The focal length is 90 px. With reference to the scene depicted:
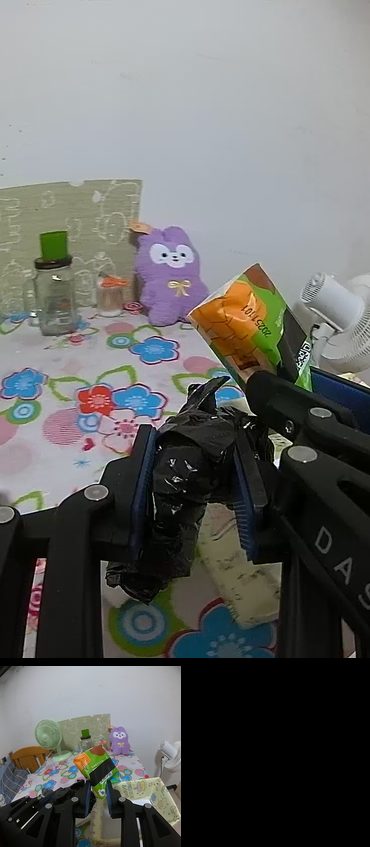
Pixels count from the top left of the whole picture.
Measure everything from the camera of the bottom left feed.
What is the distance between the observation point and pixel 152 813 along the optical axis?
0.046 meters

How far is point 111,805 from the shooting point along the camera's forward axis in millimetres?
69

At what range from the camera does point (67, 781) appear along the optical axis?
405 millimetres

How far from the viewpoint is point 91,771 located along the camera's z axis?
11.3 cm

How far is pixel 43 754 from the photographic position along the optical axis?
0.832m

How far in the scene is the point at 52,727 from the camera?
1.597 feet

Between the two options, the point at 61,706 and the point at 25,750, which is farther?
the point at 25,750

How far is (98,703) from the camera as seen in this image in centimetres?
57.6

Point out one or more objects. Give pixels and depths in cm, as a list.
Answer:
- tissue pack (98, 769): 11.7 cm
- yellow fabric bin (163, 795): 14.8 cm

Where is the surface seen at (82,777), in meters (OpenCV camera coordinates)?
(-0.042, 0.104, 0.421)

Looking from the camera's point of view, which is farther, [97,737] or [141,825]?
[97,737]

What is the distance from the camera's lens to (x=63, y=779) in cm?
42.5

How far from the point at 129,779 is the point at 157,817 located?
337 millimetres

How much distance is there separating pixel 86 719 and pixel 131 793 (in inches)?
24.23

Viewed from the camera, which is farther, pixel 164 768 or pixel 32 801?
pixel 164 768

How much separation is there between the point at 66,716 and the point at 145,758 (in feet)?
2.685

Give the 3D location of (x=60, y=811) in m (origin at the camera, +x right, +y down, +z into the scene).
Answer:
(-0.029, 0.050, 0.064)

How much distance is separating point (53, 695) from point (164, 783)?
164.2 cm
